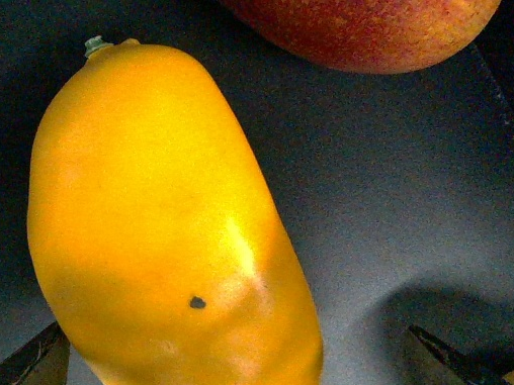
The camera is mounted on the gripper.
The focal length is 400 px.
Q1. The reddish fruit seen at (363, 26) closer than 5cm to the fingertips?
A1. no

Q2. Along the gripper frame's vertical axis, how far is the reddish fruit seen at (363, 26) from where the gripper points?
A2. up 6.8cm

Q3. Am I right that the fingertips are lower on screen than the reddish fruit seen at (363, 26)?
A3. yes

